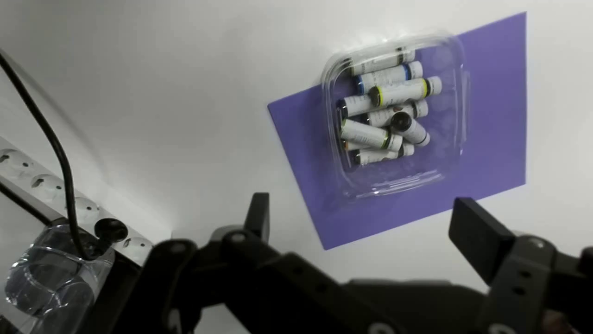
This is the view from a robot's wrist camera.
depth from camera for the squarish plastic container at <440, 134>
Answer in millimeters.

467 millimeters.

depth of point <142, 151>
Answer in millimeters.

428 millimeters.

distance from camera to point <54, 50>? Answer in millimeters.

362 millimeters.

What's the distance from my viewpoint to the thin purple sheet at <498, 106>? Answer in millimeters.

460 millimeters.

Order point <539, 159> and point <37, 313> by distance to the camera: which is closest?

Point <37, 313>.

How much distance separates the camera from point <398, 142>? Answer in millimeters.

408 millimeters.

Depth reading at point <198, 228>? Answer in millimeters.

494 millimeters.

